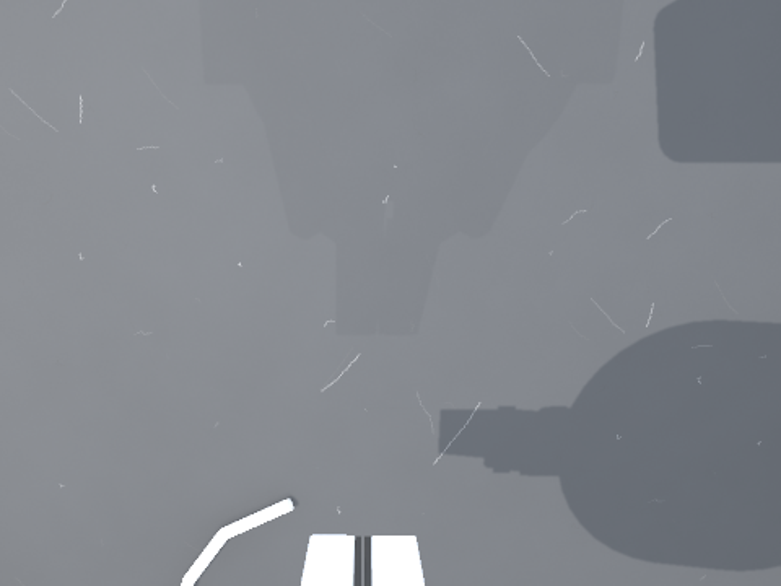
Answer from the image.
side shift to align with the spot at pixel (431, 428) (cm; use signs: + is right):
2.1
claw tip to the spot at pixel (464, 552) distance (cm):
8.8
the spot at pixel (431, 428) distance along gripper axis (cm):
6.6
